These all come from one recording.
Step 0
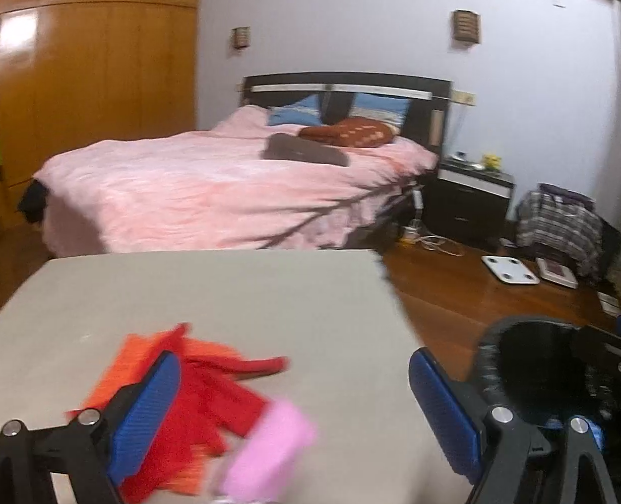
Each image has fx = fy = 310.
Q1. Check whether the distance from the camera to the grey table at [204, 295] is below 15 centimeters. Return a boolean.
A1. false

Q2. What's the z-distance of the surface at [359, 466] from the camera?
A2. 18.3 centimeters or so.

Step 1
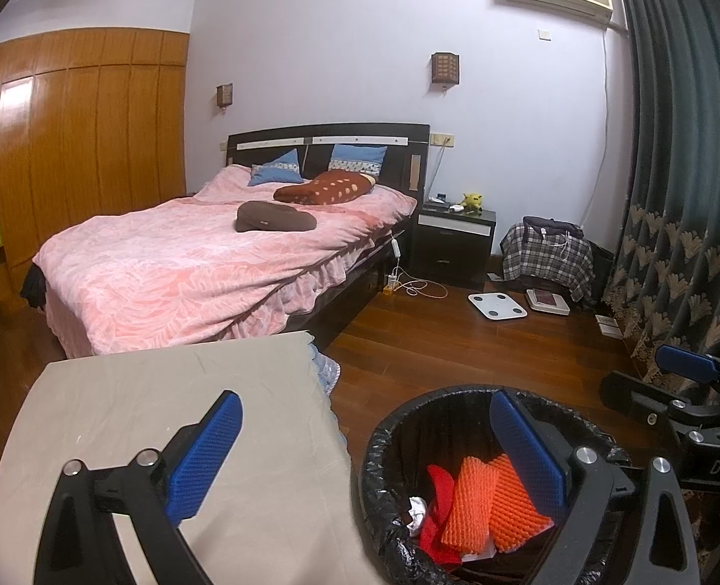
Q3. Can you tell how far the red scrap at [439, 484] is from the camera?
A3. 33.1 centimeters from the camera.

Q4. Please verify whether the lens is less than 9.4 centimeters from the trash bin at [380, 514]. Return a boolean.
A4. false

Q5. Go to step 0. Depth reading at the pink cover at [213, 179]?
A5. It's roughly 76.3 centimeters from the lens.

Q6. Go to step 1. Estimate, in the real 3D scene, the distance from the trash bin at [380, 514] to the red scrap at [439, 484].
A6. Somewhere around 15.1 centimeters.

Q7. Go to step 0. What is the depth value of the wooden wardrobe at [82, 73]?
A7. Estimated at 189.7 centimeters.

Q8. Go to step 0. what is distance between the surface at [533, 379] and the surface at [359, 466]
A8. Best guess: 30.4 centimeters.

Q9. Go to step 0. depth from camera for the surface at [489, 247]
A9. 167.1 centimeters or so.

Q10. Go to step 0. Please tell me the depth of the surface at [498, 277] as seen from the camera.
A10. 140.1 centimeters or so.

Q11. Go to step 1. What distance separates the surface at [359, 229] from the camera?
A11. I'd estimate 136.6 centimeters.

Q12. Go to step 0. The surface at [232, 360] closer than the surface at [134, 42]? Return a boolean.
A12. true

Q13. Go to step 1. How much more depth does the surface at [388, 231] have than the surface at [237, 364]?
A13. Depth difference is 125.6 centimeters.

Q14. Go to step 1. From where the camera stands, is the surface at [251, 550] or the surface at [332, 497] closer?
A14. The surface at [251, 550] is nearer.

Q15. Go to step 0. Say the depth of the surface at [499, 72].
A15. Roughly 151.9 centimeters.

